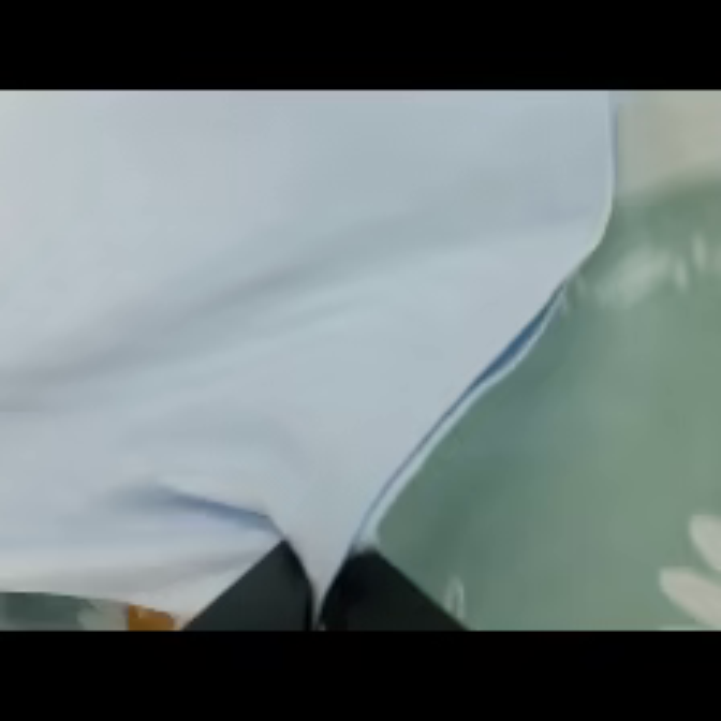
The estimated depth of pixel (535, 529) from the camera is 263 mm.
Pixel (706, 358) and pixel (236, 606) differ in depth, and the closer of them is pixel (236, 606).
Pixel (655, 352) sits 235 mm from the camera.
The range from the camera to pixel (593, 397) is 246 mm.
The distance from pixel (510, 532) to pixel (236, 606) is 155 mm.
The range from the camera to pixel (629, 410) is 241 mm.
